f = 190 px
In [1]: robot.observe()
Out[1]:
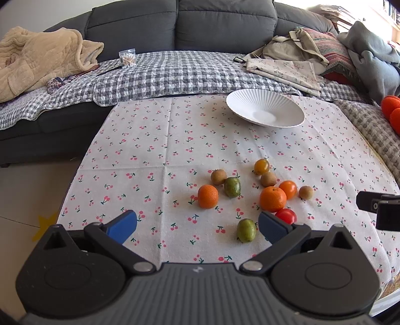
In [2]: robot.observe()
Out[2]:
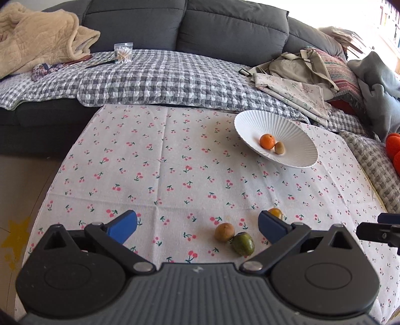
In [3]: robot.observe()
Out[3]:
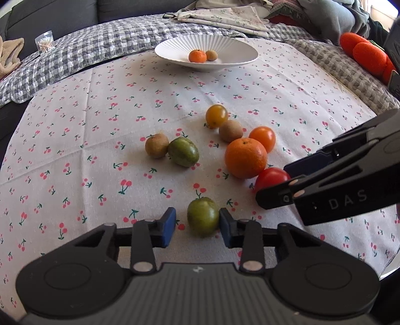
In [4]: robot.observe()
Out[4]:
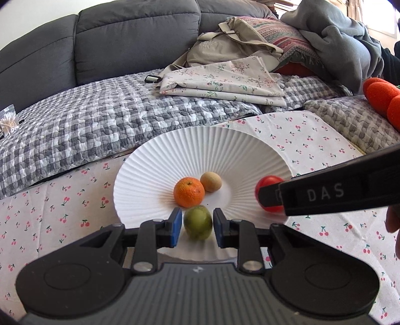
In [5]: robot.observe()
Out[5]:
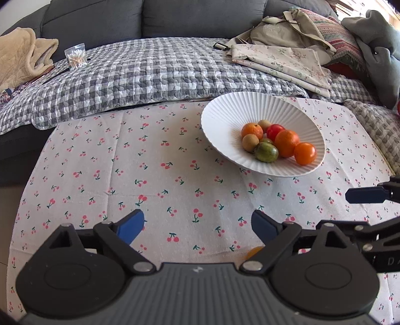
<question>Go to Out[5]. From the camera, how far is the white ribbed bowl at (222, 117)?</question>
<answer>Looks like 314 mm.</answer>
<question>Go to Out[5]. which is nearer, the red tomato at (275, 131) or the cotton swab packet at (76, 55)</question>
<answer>The red tomato is in front.</answer>
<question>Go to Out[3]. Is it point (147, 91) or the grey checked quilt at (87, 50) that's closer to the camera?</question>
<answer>The nearer one is point (147, 91).</answer>
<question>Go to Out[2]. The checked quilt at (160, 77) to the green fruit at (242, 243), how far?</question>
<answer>Looks like 474 mm.</answer>
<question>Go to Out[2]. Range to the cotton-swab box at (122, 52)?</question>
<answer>It's roughly 544 mm from the lens.</answer>
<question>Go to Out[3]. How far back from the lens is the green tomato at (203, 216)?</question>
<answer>137 mm.</answer>
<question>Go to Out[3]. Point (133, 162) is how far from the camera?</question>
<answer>Maybe 202 mm.</answer>
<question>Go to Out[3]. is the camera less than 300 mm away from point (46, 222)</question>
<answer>yep</answer>
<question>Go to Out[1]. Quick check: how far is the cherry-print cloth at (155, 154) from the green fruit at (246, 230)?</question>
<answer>Close to 231 mm.</answer>
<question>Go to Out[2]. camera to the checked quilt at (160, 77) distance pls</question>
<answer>Approximately 485 mm.</answer>
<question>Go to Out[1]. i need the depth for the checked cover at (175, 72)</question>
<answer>Maybe 571 mm.</answer>
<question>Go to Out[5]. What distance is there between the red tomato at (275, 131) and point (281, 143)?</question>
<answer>Just about 39 mm.</answer>
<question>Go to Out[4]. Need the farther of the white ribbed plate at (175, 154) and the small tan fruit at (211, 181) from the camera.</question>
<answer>The white ribbed plate sits farther back.</answer>
